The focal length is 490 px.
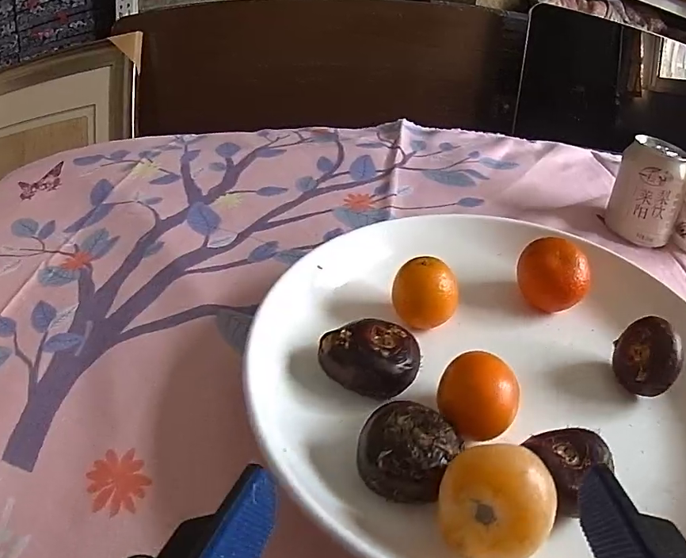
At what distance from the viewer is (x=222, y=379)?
235mm

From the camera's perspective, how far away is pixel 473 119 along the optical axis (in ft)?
3.54

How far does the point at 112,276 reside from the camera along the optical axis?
12.26 inches

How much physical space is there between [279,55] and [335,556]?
3.461 ft

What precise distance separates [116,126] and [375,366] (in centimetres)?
102.1

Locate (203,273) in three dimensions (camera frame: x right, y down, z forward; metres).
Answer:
(-0.091, -0.005, 0.310)

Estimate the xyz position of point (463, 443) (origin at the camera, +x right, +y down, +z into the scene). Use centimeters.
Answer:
(4.8, 6.6, 18.4)

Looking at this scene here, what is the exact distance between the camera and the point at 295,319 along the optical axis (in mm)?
241

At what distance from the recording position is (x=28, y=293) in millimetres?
296

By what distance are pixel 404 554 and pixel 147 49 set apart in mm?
1149

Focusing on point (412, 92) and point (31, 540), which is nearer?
point (31, 540)

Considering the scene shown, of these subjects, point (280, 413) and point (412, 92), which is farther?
point (412, 92)

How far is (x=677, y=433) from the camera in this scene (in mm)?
196

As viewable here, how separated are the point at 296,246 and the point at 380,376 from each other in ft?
0.52

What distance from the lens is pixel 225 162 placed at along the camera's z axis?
0.46 meters

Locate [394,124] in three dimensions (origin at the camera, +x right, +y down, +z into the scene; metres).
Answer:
(0.056, -0.186, 0.564)

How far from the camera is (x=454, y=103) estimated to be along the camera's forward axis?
3.494 feet

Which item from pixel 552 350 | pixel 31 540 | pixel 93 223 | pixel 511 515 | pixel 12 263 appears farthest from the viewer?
pixel 93 223

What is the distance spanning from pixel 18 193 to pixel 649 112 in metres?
1.25

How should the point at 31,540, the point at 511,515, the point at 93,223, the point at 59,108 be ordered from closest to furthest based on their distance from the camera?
the point at 511,515 < the point at 31,540 < the point at 93,223 < the point at 59,108

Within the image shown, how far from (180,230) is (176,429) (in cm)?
18.8

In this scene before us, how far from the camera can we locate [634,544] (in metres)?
0.07
